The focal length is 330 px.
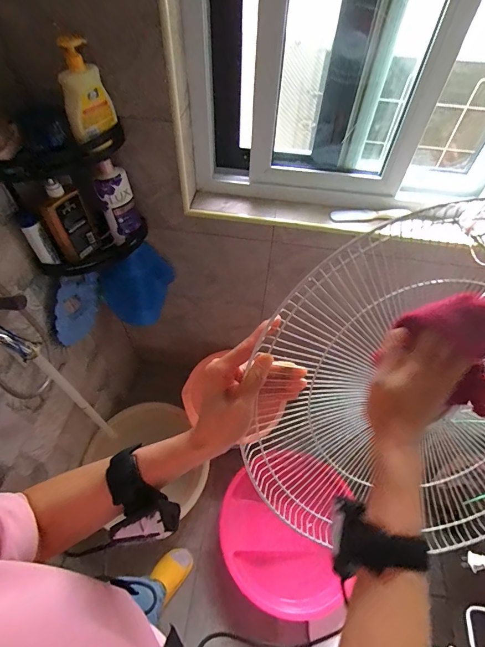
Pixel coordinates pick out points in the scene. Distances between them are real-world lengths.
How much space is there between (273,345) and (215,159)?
2.579 ft

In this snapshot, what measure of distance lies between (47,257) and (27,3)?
1.728 ft

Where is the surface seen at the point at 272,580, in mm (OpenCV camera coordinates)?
(97, 844, 1087)

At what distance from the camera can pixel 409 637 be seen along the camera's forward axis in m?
0.26

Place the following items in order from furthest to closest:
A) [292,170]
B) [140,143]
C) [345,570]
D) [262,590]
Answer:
[262,590], [292,170], [140,143], [345,570]

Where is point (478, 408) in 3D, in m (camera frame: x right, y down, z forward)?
(0.284, 0.102, 0.399)

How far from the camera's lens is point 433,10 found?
68.8 centimetres

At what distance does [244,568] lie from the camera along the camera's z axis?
43.50 inches

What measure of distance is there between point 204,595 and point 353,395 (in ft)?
3.82

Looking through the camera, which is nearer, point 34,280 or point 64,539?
point 64,539

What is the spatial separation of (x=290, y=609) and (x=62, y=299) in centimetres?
118.2

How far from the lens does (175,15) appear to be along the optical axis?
25.46 inches

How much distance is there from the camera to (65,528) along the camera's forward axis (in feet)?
1.13

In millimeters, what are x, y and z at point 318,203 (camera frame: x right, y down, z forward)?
(220, -347, 959)

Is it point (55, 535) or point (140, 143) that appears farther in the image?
point (140, 143)

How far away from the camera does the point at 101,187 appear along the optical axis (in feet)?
2.54

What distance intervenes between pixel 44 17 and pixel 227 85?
18.94 inches

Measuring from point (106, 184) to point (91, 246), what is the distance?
0.670ft

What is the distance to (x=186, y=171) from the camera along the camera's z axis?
2.825 feet

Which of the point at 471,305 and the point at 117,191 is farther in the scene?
the point at 117,191

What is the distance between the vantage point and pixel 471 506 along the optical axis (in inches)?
17.70

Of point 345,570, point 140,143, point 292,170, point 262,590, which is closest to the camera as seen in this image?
point 345,570

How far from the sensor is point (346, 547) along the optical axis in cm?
32.9
